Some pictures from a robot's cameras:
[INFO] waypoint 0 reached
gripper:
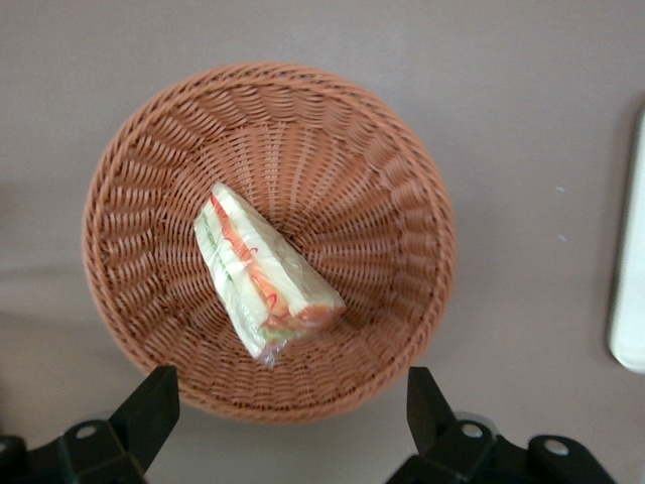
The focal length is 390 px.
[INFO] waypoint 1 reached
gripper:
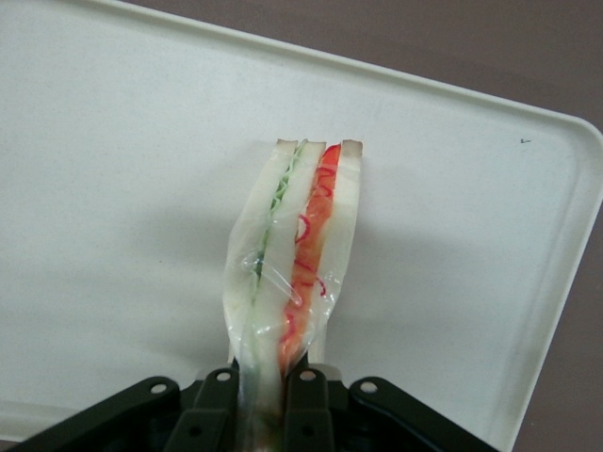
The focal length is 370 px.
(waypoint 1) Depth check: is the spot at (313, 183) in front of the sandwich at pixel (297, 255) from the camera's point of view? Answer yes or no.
No.

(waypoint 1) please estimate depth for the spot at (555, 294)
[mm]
Around 243 millimeters.

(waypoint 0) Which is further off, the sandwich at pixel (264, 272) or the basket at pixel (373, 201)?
The farther one is the basket.

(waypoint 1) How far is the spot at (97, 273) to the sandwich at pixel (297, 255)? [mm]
About 151 millimeters.

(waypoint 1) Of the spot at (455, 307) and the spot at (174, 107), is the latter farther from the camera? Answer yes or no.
No.

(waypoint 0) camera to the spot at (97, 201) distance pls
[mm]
About 295 millimeters from the camera.

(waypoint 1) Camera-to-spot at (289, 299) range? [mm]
The spot at (289, 299) sits about 124 millimeters away.

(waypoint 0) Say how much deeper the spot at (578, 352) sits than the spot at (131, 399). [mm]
The gap is 268 millimeters.

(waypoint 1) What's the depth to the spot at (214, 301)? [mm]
Somewhere near 229 millimeters.

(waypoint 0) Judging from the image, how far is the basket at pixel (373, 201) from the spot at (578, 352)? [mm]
Around 262 millimeters, point to point.

